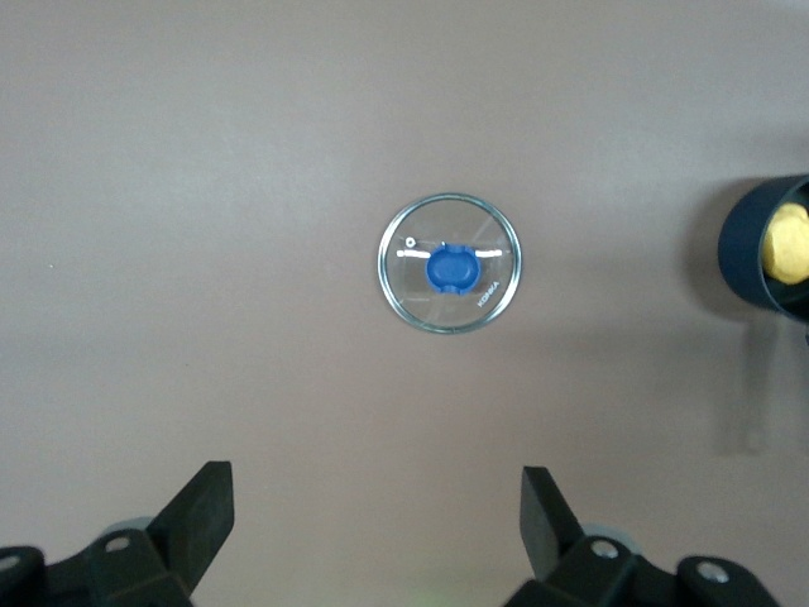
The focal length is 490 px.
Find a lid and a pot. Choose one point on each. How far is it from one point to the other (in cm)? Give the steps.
Lid: at (449, 263), depth ~ 55.5 cm
Pot: at (742, 252), depth ~ 54.3 cm
Gap across the image ~ 32.8 cm
Depth gap = 55.5 - 54.3 = 1.2 cm
Distance = sqrt(gap across the image**2 + depth gap**2) = sqrt(32.8**2 + 1.2**2) = 32.8 cm
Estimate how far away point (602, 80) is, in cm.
56.0
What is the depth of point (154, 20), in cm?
55.9
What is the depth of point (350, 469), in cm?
65.3
